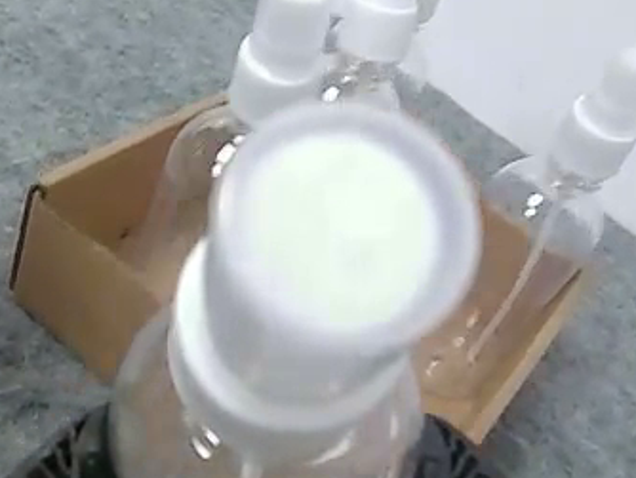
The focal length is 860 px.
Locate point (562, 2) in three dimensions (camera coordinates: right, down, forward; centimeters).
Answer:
(12.8, -12.3, 45.9)

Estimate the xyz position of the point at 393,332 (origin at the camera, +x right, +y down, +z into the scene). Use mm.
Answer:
(6, 7, 67)

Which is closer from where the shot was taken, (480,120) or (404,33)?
(404,33)

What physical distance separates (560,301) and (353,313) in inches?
9.73

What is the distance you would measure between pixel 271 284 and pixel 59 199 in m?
0.215

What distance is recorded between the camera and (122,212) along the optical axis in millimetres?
310

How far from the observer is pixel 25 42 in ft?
1.286

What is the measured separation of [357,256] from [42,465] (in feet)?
0.204

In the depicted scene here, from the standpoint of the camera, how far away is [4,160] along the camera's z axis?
0.330m

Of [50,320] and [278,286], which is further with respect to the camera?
[50,320]

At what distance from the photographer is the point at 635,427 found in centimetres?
34.7

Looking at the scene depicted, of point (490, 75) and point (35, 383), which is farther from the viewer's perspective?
point (490, 75)

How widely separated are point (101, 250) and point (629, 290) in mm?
263

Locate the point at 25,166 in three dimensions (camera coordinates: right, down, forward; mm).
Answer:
(-114, -28, 332)

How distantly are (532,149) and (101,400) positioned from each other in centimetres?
31.5

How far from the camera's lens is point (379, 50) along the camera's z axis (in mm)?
265

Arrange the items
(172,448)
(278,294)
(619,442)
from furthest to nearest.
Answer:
(619,442) > (172,448) > (278,294)

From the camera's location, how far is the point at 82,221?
0.938 feet

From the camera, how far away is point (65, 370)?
0.891 ft

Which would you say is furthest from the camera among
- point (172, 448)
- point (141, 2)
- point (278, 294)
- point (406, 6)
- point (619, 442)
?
point (141, 2)

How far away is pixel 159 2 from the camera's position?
18.22 inches

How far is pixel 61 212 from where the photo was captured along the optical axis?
0.889 feet

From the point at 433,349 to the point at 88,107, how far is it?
18.2 cm
